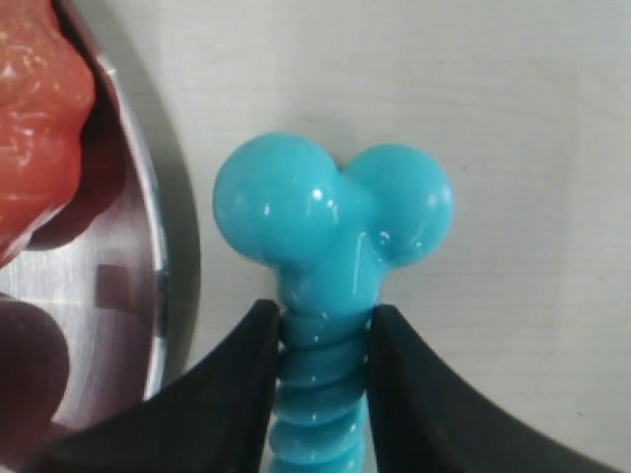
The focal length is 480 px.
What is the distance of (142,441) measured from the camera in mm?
58

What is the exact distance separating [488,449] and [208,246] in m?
0.092

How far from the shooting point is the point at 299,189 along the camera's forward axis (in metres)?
0.104

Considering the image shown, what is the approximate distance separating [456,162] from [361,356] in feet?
0.196

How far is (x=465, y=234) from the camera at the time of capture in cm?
13.9

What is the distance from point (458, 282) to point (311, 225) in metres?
0.058

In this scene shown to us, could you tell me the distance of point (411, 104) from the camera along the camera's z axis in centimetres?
13.4

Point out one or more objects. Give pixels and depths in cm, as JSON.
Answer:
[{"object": "bone", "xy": [330, 222], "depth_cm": 10.7}]

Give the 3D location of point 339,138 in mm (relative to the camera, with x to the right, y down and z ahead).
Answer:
(7, -22, 134)

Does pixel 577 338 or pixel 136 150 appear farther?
pixel 577 338

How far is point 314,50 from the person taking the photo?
13.1 centimetres

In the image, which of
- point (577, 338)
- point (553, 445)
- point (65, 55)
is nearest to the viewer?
point (553, 445)

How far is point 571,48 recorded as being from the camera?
134 mm

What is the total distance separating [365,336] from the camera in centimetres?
11.7

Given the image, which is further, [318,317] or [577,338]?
[577,338]

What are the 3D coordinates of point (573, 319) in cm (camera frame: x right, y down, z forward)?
(7.6, 3.0, 14.4)

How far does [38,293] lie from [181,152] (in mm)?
53

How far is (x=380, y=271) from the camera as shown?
0.379 ft
